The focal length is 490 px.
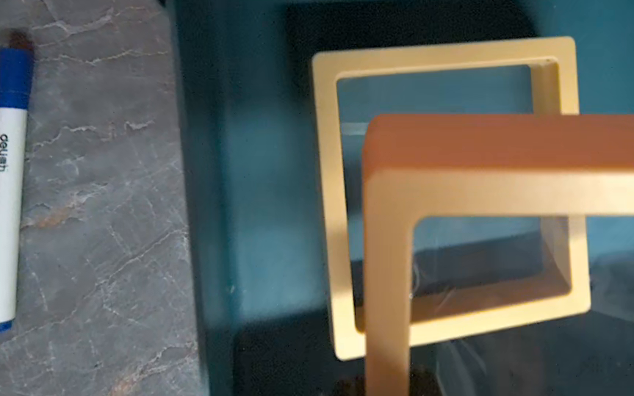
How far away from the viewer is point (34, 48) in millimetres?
307

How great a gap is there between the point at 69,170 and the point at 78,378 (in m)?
0.111

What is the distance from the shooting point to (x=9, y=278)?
12.01 inches

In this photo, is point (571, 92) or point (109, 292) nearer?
point (571, 92)

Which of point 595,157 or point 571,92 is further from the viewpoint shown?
point 571,92

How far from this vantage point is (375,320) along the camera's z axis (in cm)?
7.8

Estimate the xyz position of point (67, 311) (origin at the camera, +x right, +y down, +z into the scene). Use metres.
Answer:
(-0.140, 0.057, 0.320)

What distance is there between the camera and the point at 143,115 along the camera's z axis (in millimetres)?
314

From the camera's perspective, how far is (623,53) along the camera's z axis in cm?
17.2

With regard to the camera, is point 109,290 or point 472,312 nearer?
point 472,312

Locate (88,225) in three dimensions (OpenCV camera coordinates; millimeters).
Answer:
(-130, 12, 317)

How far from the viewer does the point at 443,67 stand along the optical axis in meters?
0.151

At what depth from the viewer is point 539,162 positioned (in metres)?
0.067

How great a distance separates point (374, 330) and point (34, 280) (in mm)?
292

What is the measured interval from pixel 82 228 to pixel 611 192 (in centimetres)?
30.7

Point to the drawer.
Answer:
(220, 214)

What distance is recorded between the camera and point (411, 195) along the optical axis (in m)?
0.068

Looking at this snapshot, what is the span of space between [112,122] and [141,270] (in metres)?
0.084
